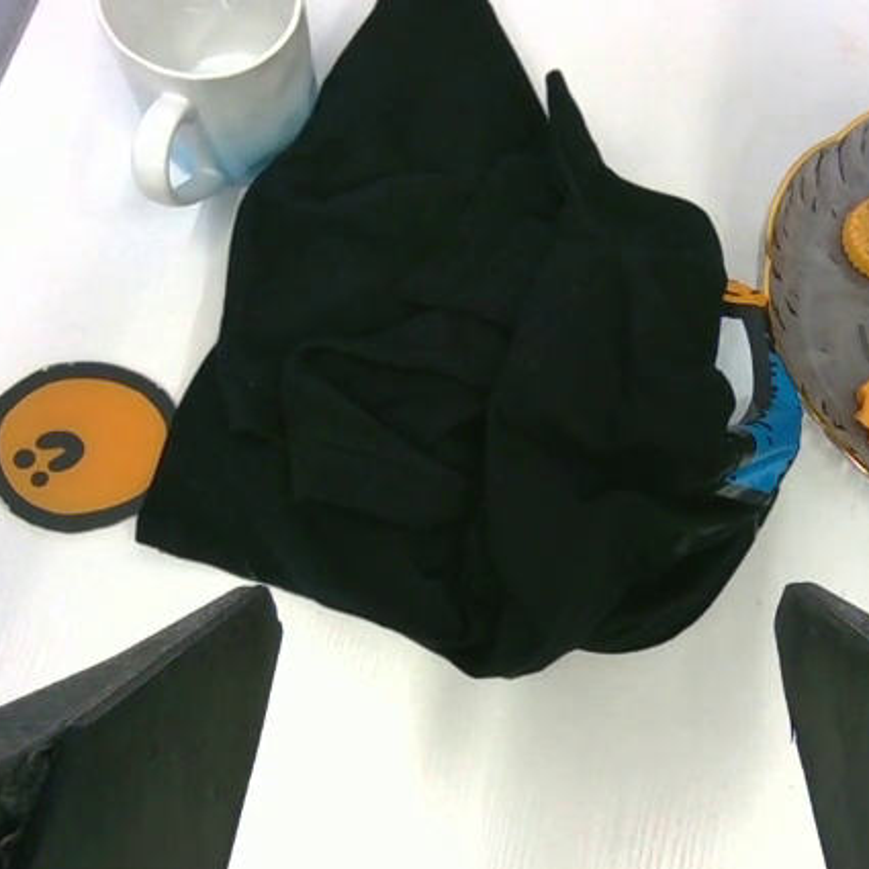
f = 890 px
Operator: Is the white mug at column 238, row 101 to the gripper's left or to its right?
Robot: left
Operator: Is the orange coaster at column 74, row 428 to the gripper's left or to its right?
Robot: left
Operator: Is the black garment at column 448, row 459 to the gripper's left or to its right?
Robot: left
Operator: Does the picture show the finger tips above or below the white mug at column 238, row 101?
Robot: below
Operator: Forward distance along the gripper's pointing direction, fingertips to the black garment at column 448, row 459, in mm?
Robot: 174 mm
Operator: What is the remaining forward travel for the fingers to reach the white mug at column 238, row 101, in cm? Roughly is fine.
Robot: 30 cm
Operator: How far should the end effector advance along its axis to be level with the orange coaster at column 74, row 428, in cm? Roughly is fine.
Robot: 20 cm
